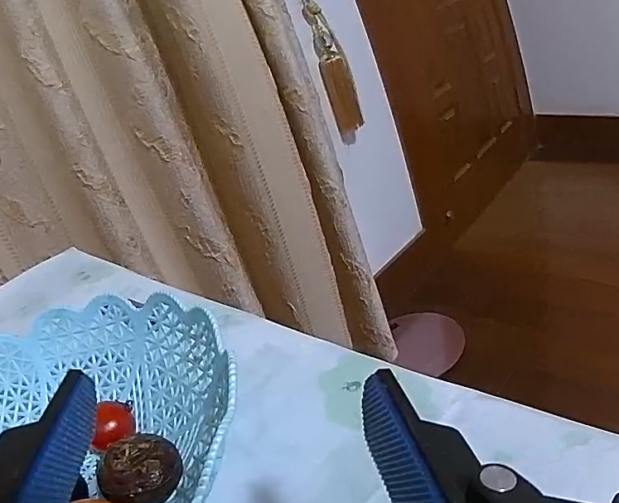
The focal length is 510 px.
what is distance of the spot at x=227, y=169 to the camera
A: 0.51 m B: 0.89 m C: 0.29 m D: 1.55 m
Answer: B: 0.89 m
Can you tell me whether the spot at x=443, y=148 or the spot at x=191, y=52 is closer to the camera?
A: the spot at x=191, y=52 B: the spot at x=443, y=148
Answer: A: the spot at x=191, y=52
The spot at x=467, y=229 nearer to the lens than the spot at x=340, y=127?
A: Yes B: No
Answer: B: No
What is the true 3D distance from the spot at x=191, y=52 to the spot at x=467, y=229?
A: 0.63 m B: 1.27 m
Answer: B: 1.27 m
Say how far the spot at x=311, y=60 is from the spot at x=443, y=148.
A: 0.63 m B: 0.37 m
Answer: A: 0.63 m
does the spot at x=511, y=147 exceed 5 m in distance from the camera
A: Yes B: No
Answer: B: No
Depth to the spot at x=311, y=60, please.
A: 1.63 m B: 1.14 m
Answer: B: 1.14 m
